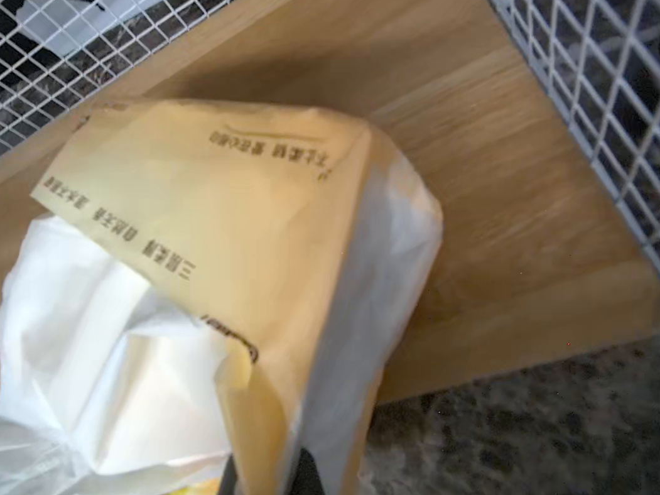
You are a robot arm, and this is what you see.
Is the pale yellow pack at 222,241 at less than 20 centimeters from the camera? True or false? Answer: True
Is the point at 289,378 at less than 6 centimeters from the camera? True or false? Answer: False
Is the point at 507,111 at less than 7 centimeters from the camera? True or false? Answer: False
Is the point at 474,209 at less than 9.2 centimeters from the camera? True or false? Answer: False
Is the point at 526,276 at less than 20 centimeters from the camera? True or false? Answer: True
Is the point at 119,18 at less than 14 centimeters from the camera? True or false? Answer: False
